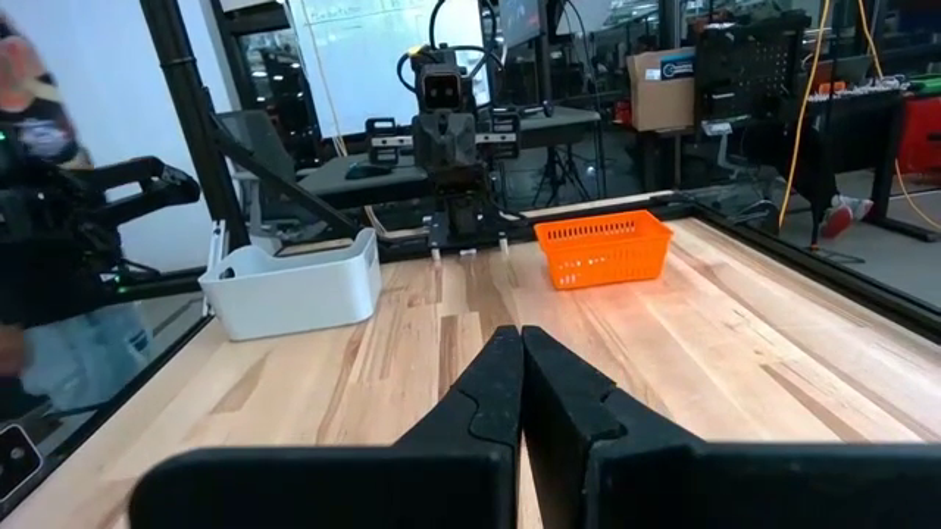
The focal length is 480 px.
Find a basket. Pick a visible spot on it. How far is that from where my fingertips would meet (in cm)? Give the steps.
Where the fingertips would meet: pixel (525, 345), depth ~ 10.9 cm
Basket: pixel (606, 249), depth ~ 55.4 cm
Forward = object depth - fingertip depth = 55.4 - 10.9 = 44.5 cm
Right of the fingertips ~ 13.7 cm
Down from the fingertips ~ -3.6 cm
Total distance = sqrt(forward**2 + right**2 + down**2) = sqrt(44.5**2 + 13.7**2 + (-3.6)**2) = 46.7 cm
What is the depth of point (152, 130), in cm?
281.8
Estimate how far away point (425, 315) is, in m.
0.561
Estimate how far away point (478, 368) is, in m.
0.081
